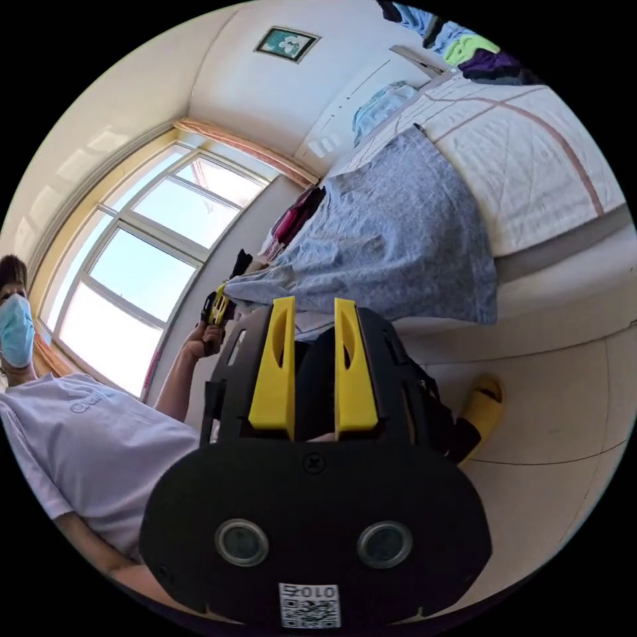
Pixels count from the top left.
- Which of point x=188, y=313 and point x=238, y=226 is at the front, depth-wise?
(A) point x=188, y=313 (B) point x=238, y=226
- (A) point x=188, y=313
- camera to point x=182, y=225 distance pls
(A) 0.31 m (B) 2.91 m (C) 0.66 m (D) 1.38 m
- (D) 1.38 m
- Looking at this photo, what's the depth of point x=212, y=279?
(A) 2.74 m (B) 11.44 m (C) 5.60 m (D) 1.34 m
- (D) 1.34 m
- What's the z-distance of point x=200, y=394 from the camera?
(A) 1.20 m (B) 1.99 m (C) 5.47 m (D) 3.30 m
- (A) 1.20 m
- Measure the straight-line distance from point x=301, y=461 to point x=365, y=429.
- 0.03 m
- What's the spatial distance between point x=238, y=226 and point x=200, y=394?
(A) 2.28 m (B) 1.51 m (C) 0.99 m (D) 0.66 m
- (B) 1.51 m
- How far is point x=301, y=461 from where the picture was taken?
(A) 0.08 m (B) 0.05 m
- (B) 0.05 m
